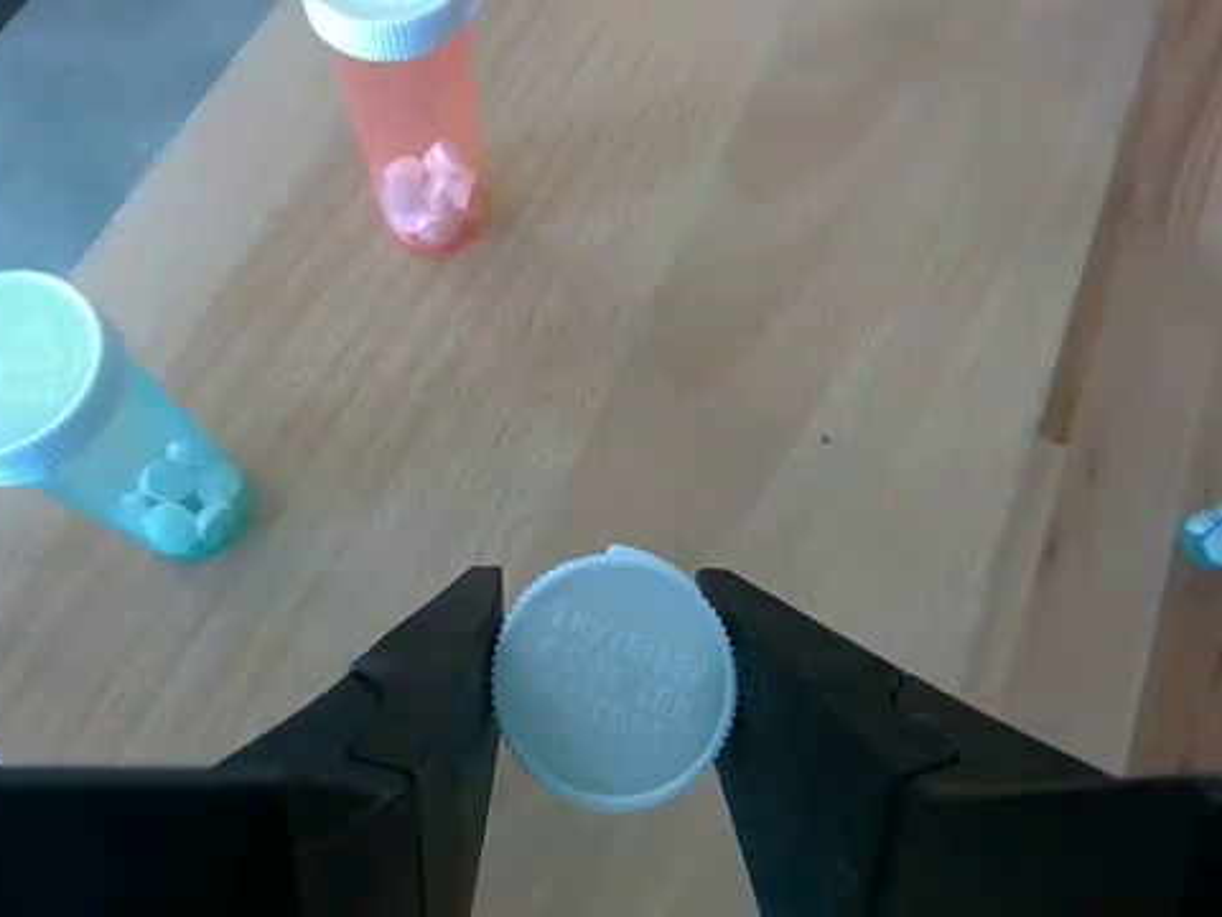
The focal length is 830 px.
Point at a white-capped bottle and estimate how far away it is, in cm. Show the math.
Position in the image: (609, 676)
Opposite edges: (556, 566), (671, 796)
Size in pixels = sqrt((671 - 556)^2 + (796 - 566)^2) = 257 px
Real size ≈ 2.6 cm
Distance from the camera = focal length * real size / size in pixels = 830 * 2.6 / 257 = 8.4 cm
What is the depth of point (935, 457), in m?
0.159
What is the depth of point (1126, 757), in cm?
28.0
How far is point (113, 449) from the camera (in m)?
0.114
